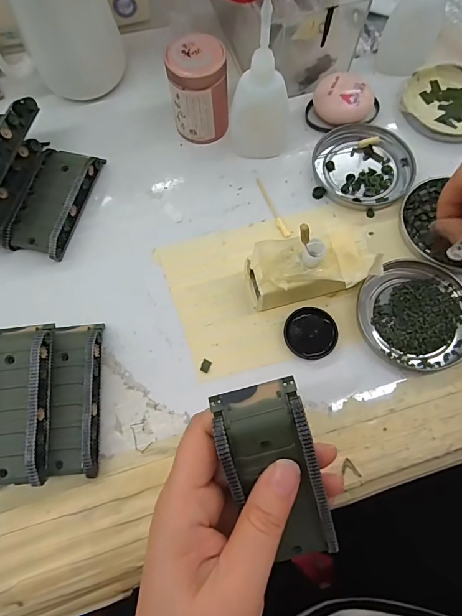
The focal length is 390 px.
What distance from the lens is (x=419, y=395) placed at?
255 mm

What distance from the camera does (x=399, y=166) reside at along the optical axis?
0.320 m

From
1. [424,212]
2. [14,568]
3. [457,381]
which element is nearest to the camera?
[14,568]

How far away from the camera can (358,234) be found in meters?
0.261

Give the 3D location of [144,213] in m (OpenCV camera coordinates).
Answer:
(-0.069, -0.075, 0.307)

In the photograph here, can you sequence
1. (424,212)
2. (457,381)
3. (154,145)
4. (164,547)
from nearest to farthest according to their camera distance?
(164,547) < (457,381) < (424,212) < (154,145)

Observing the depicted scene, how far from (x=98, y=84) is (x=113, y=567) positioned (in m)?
0.365

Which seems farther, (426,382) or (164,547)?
(426,382)

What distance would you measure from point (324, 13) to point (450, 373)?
0.900 ft

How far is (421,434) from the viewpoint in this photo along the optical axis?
0.810ft

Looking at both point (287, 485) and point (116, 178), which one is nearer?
point (287, 485)

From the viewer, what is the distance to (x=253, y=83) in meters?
0.266

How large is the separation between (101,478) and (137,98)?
1.025 feet

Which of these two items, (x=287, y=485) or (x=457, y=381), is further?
(x=457, y=381)

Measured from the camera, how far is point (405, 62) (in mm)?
344

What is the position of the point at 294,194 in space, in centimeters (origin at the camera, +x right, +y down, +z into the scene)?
(5.1, -9.1, 31.2)

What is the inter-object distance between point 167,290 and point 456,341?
0.204m

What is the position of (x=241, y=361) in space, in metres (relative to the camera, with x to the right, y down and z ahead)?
(0.007, 0.037, 0.267)

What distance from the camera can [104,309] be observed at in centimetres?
28.0

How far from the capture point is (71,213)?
29.3 cm

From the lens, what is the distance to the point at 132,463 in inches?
9.60

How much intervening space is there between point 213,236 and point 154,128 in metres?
0.119

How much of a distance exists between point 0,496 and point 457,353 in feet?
1.005
